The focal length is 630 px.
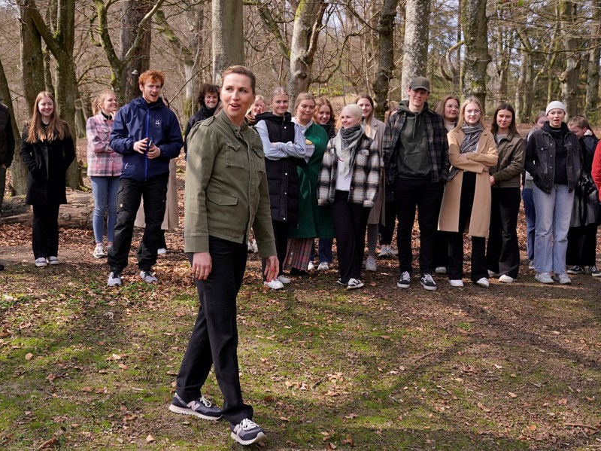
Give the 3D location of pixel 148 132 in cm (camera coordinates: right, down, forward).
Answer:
(-165, -101, 680)

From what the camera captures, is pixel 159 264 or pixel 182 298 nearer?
pixel 182 298

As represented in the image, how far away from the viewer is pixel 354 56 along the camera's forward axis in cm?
2664

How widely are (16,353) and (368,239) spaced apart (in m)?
4.65

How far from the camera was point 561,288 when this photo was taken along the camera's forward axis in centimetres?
795

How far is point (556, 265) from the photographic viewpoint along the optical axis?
326 inches

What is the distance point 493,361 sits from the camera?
5.54m

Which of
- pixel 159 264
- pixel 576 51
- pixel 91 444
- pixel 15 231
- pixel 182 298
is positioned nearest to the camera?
pixel 91 444

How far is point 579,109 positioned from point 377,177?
3131 cm

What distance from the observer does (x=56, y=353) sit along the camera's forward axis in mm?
5051

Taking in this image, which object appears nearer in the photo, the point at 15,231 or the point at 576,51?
the point at 15,231

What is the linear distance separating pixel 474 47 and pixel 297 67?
2.91 m

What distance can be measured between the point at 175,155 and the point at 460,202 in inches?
136

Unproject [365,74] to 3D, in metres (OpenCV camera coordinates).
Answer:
(1.79, -4.18, 17.55)

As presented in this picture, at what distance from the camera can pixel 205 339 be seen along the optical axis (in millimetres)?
3863

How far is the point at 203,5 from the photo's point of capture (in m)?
22.6

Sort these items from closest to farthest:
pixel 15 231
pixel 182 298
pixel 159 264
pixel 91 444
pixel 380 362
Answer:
1. pixel 91 444
2. pixel 380 362
3. pixel 182 298
4. pixel 159 264
5. pixel 15 231

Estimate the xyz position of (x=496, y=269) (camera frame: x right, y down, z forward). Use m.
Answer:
(2.62, 0.58, 8.50)

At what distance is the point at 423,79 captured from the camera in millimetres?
7383

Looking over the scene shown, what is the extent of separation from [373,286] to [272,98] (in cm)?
251

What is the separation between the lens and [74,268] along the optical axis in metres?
7.60

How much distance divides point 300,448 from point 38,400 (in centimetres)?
182
